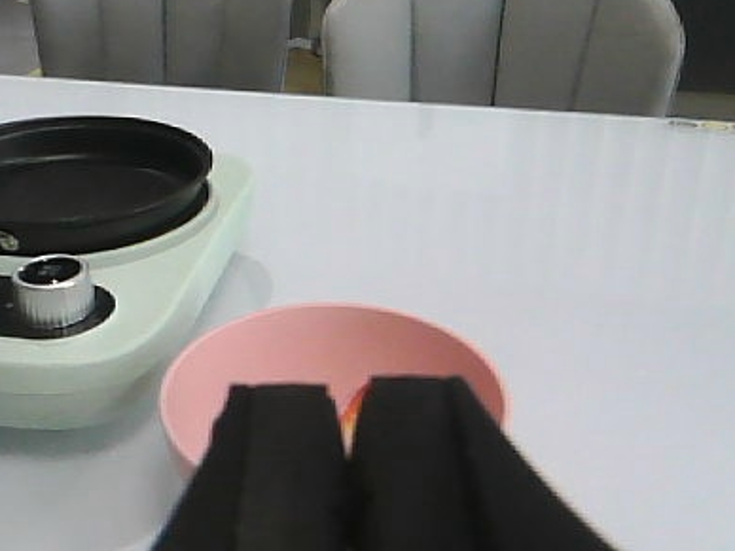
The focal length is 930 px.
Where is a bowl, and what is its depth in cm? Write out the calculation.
Position in the image: (338, 345)
Opposite edges: (160, 400), (481, 351)
Span in pixels = sqrt((481 - 160)^2 + (400 - 351)^2) = 325 px
Real span: about 13.5 cm
Depth = focal length * real span / span in pixels = 930 * 13.5 / 325 = 38.6 cm
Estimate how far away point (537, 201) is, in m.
0.692
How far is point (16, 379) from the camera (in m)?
0.373
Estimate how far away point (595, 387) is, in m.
0.469
